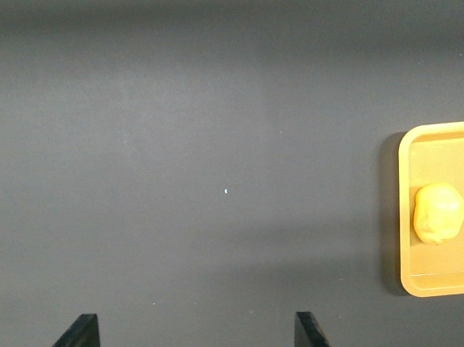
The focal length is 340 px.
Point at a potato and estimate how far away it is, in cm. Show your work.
Pixel: (438, 213)
Opposite edges: (439, 183), (439, 244)
Size in pixels = 244 − 183 = 61 px
Real size ≈ 8.9 cm
Distance from the camera = focal length × real size / size in pixels = 340 × 8.9 / 61 = 49.6 cm
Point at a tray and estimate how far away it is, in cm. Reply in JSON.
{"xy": [448, 278], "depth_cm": 53.8}
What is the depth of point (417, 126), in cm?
51.6
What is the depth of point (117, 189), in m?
0.530
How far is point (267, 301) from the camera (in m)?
0.553
